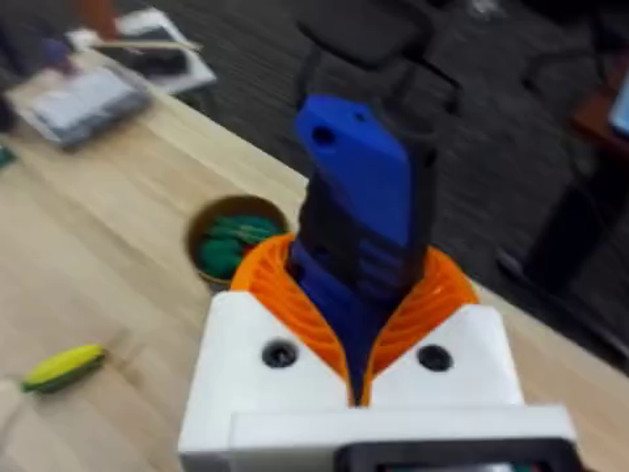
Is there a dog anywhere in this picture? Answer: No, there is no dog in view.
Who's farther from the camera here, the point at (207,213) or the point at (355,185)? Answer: The point at (207,213) is farther.
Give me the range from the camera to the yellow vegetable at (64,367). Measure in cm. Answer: I'd estimate 59.7 centimetres.
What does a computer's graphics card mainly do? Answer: It mainly renders images and video for display on a screen.
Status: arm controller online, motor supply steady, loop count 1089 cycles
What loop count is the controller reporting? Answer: The loop count is 1089 cycles.
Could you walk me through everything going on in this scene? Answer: A white gripper with orange ribbed fingers is holding a blue and black object above a light wooden table. On the table are a round brownish container with green things inside, a yellow and green item, and some blurry objects toward the far end. Beyond the table there is a dark floor with what looks like chair legs.
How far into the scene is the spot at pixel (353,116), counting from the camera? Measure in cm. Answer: 15.2 centimetres, roughly.
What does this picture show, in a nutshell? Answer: It shows a robotic-style gripper clutching an object over a wooden table in an indoor space.
